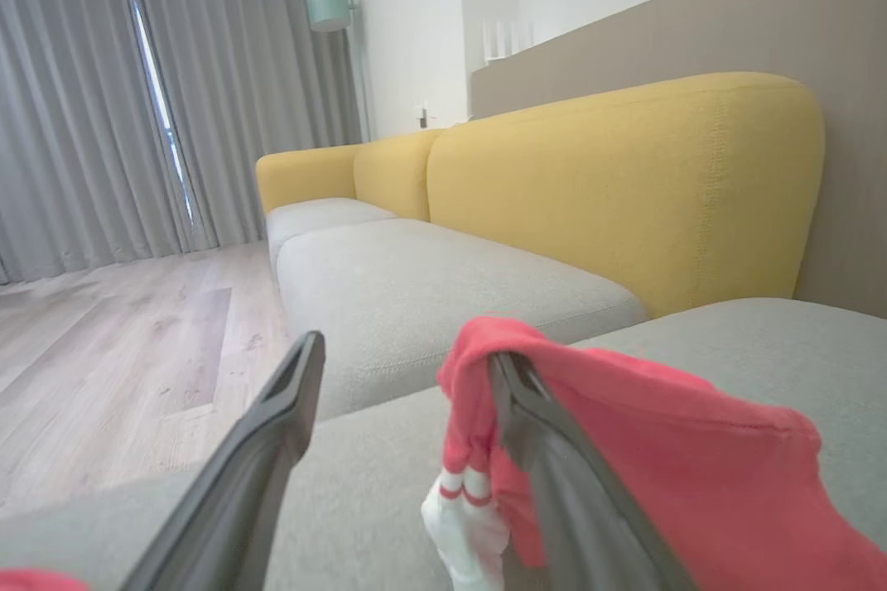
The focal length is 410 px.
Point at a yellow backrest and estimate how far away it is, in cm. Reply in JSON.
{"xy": [647, 182], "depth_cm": 68.9}
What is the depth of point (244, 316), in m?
1.717
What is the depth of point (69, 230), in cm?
294.1
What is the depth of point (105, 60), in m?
2.713
